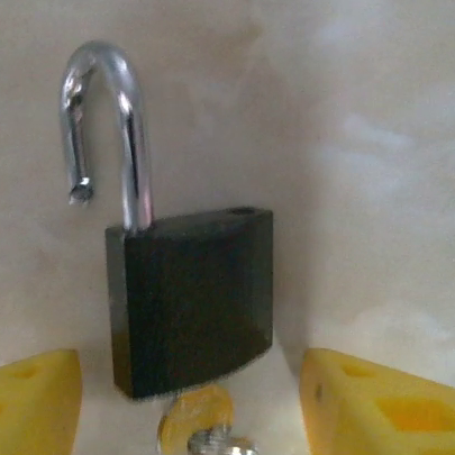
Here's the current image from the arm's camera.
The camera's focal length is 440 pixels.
I need the offset from my fingertips to the padlock @ [190, 314] along my own left/right, up/down and forward/back axes. Give it in cm. No need to be exact. Spell it out.
Zero centimetres to the left, two centimetres up, one centimetre back.
